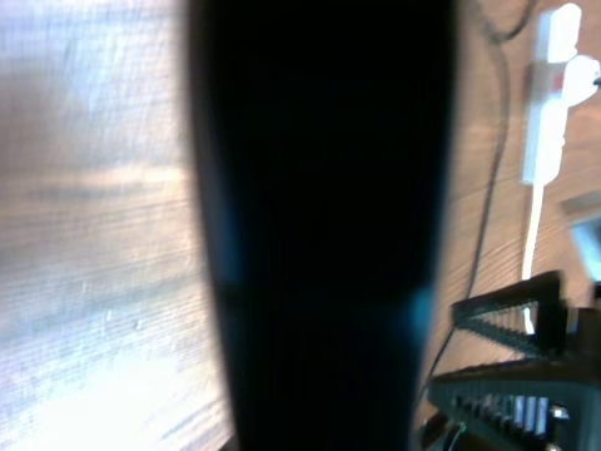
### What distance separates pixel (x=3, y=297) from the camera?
21.1 centimeters

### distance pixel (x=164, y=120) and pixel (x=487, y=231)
40.2 centimeters

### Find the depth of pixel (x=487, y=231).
48.6 centimeters

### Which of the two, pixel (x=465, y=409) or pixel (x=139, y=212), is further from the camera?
Pixel (x=139, y=212)

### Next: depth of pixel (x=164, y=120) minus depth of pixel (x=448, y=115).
-15.2 centimeters

